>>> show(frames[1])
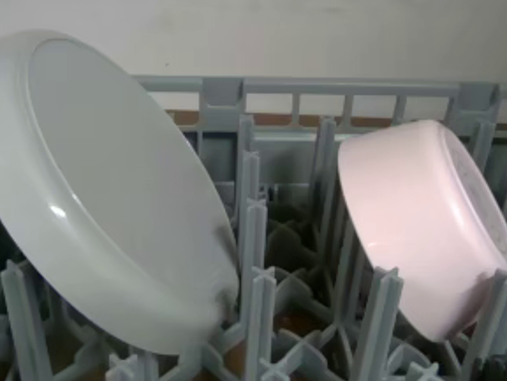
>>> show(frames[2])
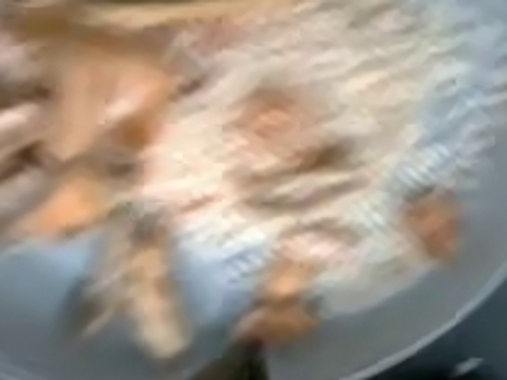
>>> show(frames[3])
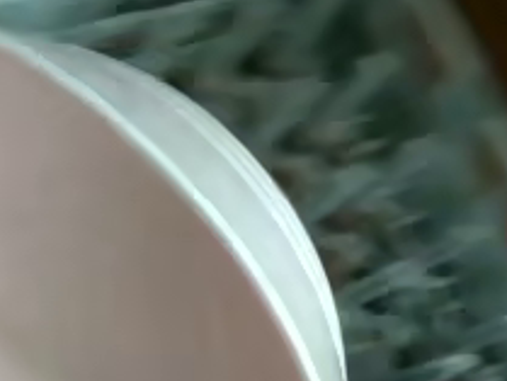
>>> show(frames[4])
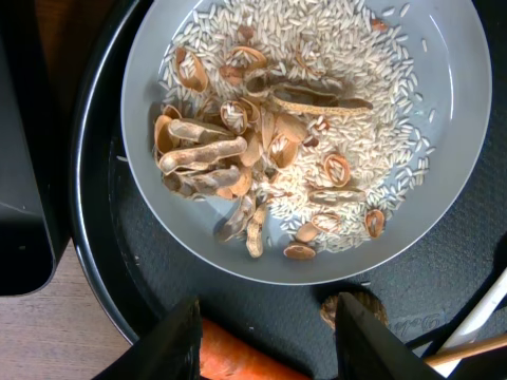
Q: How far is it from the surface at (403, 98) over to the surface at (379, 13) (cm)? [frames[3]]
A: ~5.7 centimetres
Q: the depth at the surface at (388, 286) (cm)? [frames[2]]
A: ~22.1 centimetres
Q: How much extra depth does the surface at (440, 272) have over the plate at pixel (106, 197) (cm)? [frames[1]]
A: ~3.8 centimetres
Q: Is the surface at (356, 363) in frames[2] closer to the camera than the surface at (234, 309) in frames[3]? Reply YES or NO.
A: NO
